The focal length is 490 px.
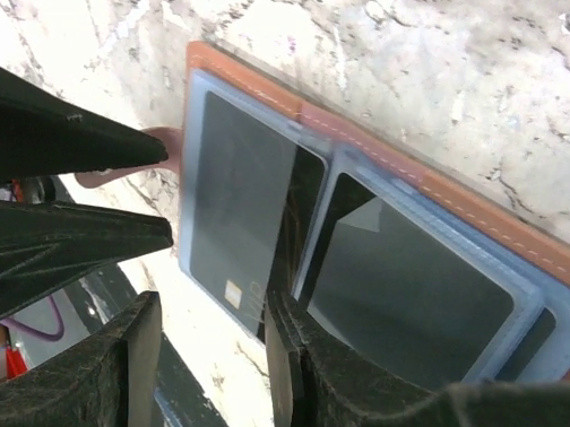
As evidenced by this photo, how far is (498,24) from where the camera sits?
105 mm

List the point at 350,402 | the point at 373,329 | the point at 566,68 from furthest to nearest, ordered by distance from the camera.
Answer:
1. the point at 373,329
2. the point at 566,68
3. the point at 350,402

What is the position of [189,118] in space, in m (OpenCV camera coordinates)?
(-0.035, -0.035, 0.179)

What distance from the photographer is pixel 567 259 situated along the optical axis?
10.4 centimetres

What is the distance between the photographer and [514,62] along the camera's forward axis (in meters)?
0.10

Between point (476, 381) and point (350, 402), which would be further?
point (476, 381)

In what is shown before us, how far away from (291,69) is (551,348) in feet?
0.33

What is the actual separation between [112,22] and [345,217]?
16.1 cm

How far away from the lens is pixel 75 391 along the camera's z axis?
0.07 meters

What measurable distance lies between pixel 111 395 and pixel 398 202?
80mm

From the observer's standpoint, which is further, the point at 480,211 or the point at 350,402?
the point at 480,211

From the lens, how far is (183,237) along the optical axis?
0.680 ft

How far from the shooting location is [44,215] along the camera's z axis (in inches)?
5.43

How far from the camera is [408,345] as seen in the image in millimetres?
132

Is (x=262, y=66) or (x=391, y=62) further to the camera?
(x=262, y=66)

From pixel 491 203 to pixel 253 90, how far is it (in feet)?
0.26

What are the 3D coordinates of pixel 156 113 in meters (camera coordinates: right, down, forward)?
(-0.058, -0.045, 0.219)

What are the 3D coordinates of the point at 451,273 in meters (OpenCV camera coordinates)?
(0.039, 0.014, 0.118)

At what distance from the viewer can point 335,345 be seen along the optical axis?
0.10 m

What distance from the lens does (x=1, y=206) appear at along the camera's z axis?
130mm

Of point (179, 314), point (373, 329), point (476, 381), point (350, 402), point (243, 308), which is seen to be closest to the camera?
point (350, 402)

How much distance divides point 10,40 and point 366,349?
0.36 m

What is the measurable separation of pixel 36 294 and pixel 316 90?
115mm
